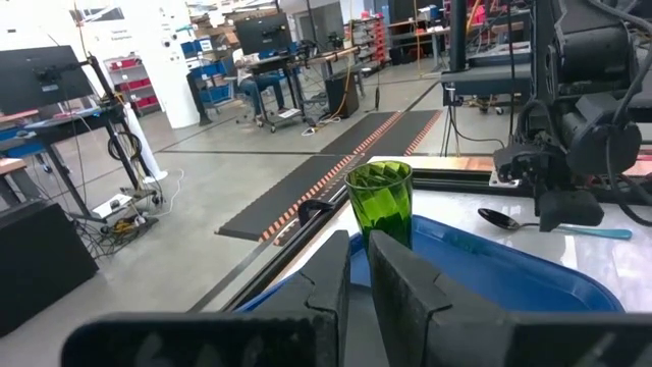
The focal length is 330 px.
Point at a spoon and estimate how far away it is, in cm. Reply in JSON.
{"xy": [494, 217], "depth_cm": 55.9}
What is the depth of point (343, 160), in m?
3.270
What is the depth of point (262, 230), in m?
2.403
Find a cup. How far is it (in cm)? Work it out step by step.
Position in the image: (383, 205)
Edge pixels: (352, 205), (411, 205)
Size in the image = 411 - 352 = 59 px
Actual size ≈ 8.2 cm
Depth = focal length · actual size / size in the image = 330 · 8.2 / 59 = 45.9 cm
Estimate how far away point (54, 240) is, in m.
2.062
